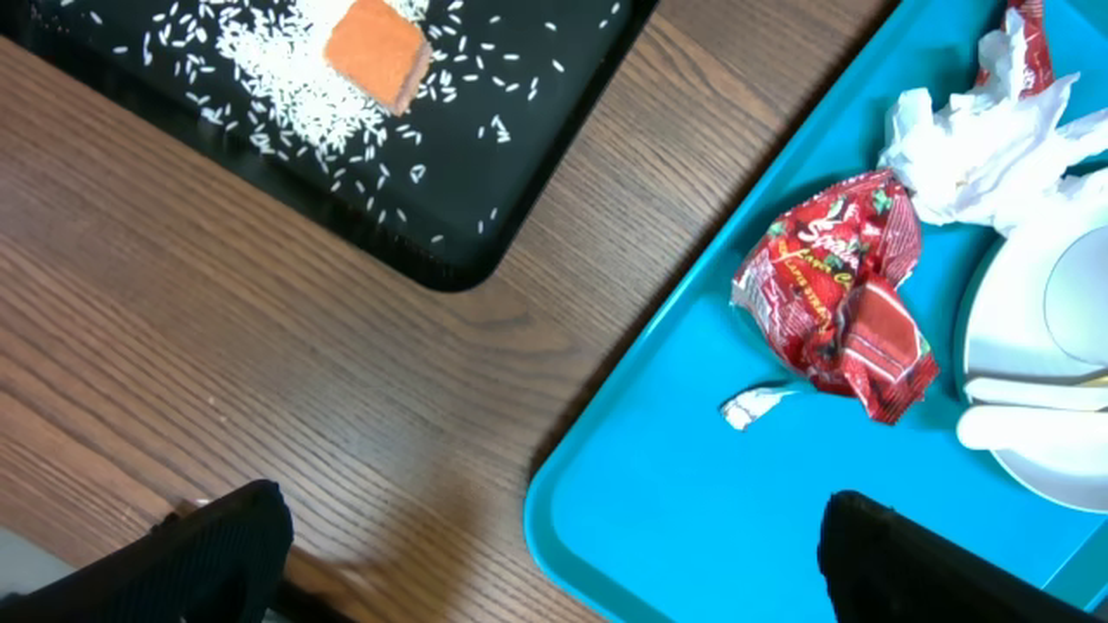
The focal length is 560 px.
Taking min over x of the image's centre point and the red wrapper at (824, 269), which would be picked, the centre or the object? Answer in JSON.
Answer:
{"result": "the centre"}
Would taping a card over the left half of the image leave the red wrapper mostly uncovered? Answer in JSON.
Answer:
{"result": "yes"}
